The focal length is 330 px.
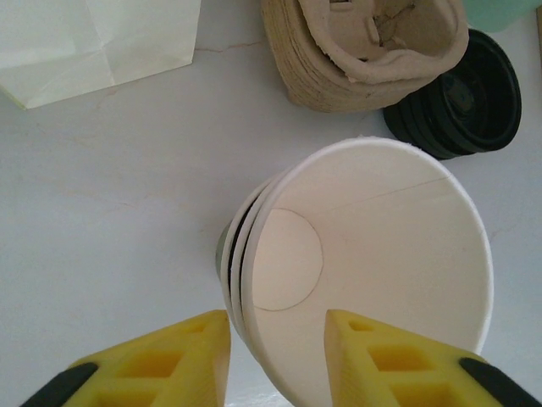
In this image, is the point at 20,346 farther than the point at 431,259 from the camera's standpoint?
Yes

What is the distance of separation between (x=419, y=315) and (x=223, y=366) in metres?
0.08

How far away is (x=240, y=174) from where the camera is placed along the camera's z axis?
0.781 ft

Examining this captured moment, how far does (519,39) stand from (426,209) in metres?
0.34

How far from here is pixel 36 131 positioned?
20.1cm

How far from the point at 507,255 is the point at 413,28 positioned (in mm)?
230

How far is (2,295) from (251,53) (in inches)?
8.83

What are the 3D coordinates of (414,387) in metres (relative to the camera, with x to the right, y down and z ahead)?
(0.025, 0.033, 0.058)

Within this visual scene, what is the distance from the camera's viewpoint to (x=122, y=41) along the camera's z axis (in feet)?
0.57

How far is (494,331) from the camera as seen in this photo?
11.63 inches

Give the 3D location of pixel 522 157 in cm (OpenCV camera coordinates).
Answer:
(25.2, -4.6, 33.0)

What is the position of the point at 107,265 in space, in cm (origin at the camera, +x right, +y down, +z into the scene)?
(-10.2, 3.9, 20.5)

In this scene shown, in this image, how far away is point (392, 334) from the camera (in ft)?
0.24

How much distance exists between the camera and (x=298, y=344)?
14.9cm

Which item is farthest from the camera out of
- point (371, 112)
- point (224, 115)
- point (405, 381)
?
point (371, 112)

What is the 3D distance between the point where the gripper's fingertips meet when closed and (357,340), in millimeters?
28

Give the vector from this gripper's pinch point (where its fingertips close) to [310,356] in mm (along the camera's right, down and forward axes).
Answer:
(14, 28, 42)

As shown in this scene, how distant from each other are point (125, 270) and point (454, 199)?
0.611 feet

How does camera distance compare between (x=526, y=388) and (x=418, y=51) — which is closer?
(x=418, y=51)

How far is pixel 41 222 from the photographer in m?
0.20

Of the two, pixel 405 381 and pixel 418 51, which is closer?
pixel 405 381

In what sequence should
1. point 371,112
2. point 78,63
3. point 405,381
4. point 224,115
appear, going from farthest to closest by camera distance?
point 371,112 > point 224,115 > point 78,63 > point 405,381

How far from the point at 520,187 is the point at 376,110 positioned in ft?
0.57

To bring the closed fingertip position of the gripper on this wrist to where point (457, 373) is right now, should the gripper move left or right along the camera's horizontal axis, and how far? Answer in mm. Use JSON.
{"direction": "right", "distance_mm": 32}

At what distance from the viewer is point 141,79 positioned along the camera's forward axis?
0.22 meters

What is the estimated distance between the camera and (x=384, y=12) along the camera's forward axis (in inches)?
8.86

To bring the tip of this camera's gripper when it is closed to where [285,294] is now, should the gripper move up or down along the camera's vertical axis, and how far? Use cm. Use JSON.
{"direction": "down", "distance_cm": 2.3}
